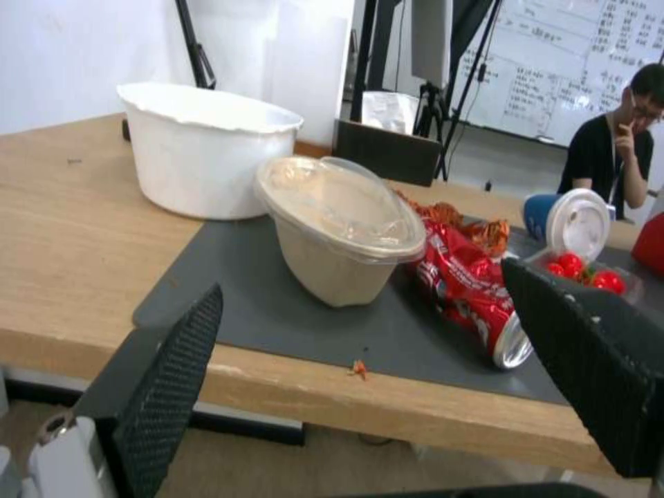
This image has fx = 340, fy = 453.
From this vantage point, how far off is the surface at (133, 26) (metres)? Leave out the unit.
0.748
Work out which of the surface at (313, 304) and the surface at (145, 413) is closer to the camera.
surface at (145, 413)
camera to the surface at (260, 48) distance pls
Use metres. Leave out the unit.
0.765
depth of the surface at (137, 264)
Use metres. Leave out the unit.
0.305
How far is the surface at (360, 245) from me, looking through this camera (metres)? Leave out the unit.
0.240
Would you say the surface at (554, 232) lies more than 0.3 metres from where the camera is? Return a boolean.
True
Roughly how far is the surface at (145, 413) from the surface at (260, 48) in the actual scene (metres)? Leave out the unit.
0.796
